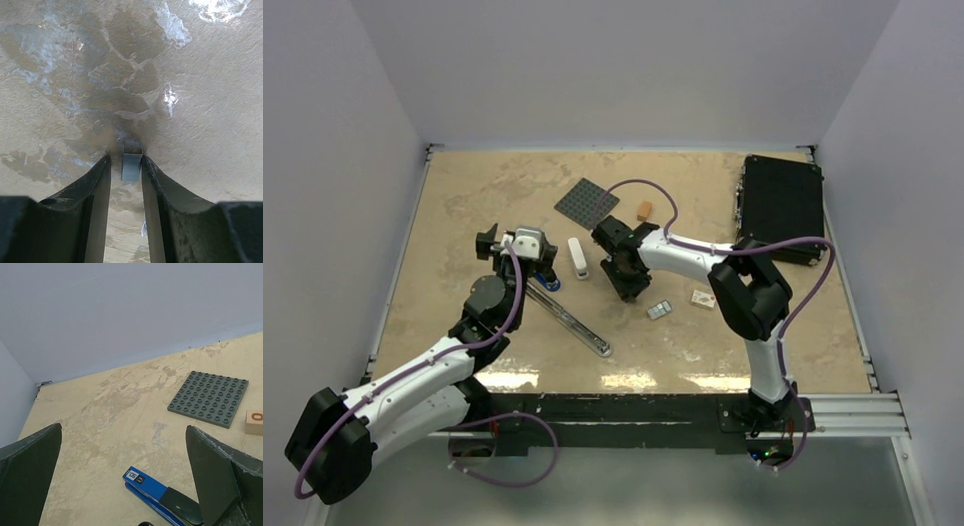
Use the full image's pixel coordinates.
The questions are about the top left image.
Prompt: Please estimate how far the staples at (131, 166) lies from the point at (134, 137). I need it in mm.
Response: 23 mm

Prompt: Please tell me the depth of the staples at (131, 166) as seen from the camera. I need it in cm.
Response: 14.9 cm

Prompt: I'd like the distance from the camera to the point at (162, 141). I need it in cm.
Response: 14.1 cm

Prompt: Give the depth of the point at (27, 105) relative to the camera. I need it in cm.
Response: 12.3 cm

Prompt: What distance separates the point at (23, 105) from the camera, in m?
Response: 0.123 m

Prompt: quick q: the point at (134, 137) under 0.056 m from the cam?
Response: no

